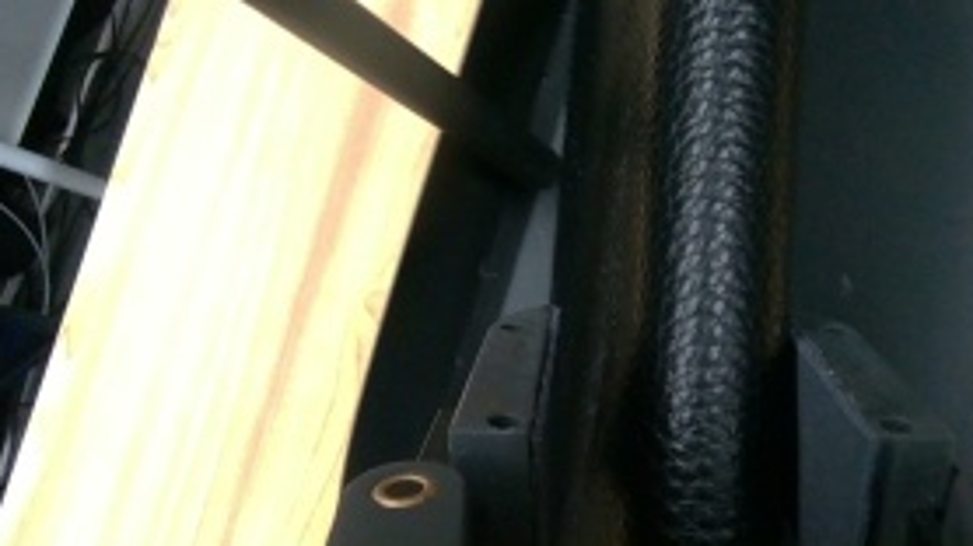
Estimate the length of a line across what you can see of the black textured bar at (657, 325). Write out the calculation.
Real span: about 3.0 cm
Opposite edges: (566, 321), (783, 331)
Apparent span = sqrt((783 - 566)^2 + (331 - 321)^2) = 217 px
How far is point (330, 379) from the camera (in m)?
0.234
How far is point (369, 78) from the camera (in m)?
0.154
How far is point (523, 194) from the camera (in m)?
0.201
